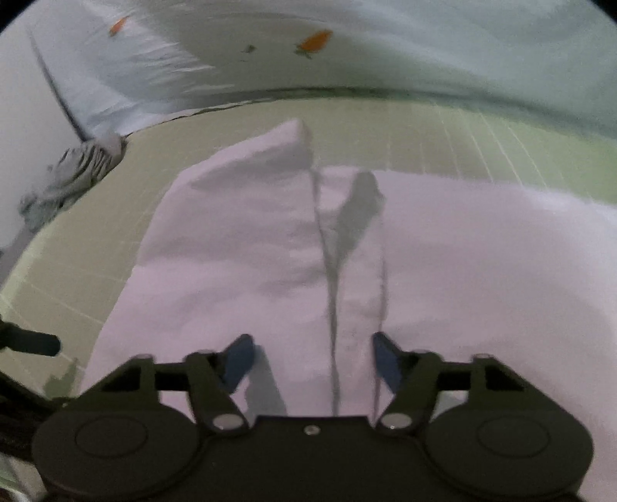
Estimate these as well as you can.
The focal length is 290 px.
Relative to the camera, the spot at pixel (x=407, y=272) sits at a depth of 7 inches.
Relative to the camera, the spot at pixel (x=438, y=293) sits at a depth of 7 inches.
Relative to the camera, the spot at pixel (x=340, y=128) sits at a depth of 14 inches.
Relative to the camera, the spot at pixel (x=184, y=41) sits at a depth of 16 inches.
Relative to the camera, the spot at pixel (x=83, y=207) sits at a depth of 15 inches.
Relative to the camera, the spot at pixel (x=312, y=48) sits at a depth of 15 inches.
